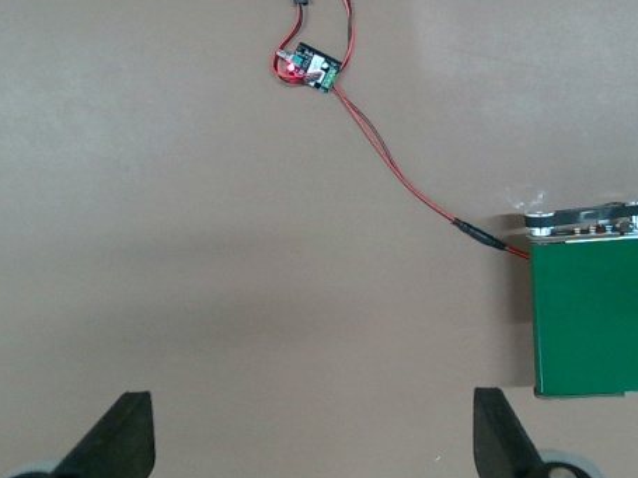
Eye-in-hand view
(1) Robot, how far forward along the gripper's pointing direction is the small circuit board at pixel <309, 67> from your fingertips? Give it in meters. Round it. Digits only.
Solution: 0.41
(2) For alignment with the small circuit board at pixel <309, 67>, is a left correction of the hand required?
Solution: yes
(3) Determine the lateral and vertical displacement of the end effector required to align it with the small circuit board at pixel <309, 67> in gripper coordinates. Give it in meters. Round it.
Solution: 0.03 to the left / 0.16 up
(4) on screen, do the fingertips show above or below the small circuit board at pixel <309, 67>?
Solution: below
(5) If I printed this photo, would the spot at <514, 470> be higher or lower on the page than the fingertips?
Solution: lower
